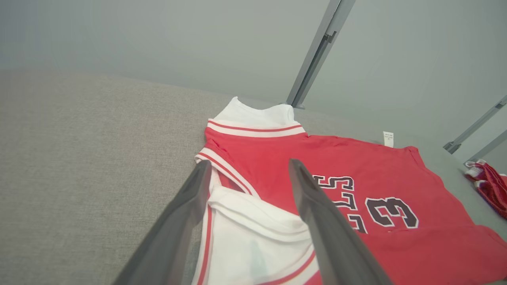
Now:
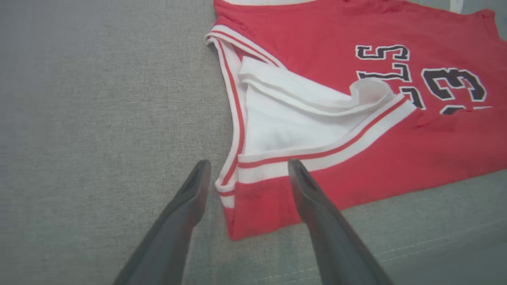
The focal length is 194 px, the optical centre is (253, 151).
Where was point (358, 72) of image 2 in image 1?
hidden
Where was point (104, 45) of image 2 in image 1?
[71, 219]
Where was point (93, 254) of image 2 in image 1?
out of view
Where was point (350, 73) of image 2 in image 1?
hidden
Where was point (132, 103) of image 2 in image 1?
out of view
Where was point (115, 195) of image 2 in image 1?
out of view
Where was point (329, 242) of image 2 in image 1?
on the gripper
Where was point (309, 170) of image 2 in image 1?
out of view
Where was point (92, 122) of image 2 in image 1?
out of view
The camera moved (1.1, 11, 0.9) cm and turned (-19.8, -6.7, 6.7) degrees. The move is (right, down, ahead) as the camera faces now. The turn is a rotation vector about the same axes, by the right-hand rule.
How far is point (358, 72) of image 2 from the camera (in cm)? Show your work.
Same point in image 1: hidden, so can't triangulate
Depth by eye ≈ 18.3 cm
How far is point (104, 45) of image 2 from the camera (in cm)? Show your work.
Same point in image 1: (71, 219)
Lens distortion: too large to triangulate
Depth by eye ≈ 16.8 cm
